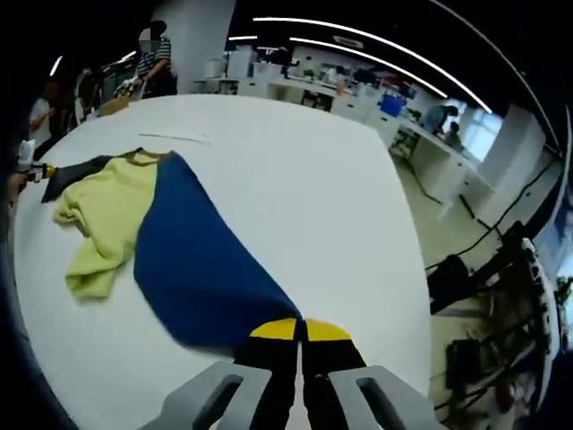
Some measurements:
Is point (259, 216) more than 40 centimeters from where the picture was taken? no
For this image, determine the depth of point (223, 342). approximately 0.123 meters
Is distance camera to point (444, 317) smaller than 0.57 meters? no
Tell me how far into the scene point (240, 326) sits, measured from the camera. approximately 0.128 meters
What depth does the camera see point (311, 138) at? approximately 0.439 meters
